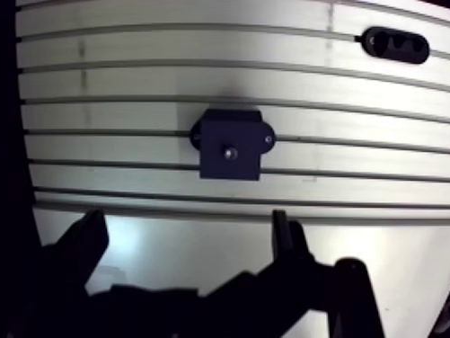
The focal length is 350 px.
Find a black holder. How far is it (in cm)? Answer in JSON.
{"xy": [232, 137], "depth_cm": 40.9}
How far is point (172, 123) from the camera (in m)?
0.471
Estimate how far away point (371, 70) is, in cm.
44.4
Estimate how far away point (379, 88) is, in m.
0.454
